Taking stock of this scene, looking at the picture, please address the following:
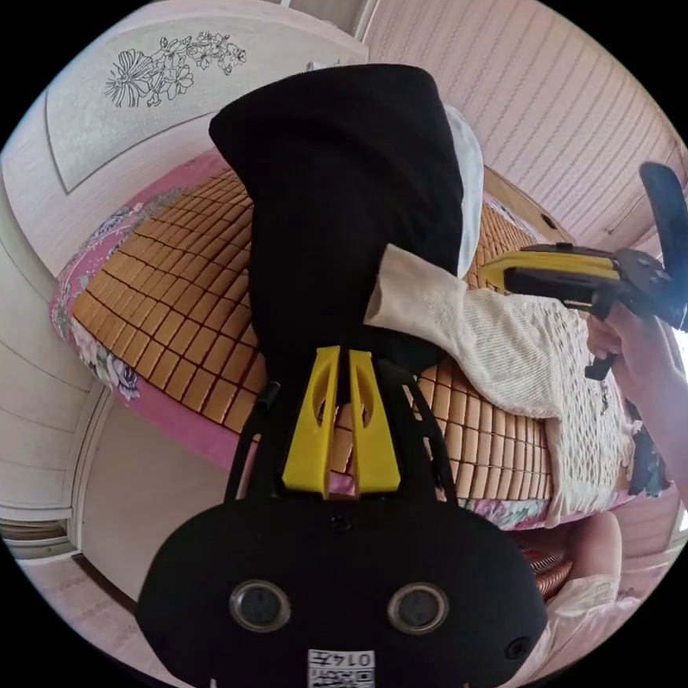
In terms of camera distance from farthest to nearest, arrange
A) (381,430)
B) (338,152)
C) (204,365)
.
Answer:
(204,365) > (338,152) > (381,430)

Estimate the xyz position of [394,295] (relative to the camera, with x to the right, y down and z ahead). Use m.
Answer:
(0.042, -0.040, 0.180)

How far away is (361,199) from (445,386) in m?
0.213

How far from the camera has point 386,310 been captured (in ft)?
0.578

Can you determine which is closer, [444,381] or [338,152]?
[338,152]

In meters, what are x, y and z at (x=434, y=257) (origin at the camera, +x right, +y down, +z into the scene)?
(0.089, -0.086, 0.200)

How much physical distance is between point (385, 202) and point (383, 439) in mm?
182

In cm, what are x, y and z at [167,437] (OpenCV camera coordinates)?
(-16.8, 8.8, 16.2)

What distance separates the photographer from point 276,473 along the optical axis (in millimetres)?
61

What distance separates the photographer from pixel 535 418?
252 mm

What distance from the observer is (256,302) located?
181mm

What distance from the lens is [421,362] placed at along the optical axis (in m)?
0.226

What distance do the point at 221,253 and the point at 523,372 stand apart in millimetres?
456

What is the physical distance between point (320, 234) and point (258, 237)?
0.175ft

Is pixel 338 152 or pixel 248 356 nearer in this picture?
pixel 338 152

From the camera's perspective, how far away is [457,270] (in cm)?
22.2

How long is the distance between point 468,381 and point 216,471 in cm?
29.1

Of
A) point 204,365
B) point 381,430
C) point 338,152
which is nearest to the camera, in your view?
point 381,430

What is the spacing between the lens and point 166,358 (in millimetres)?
181

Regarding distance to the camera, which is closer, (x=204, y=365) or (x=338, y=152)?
(x=338, y=152)

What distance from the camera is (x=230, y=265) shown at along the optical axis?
24.5 centimetres

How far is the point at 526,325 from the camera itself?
0.314 meters
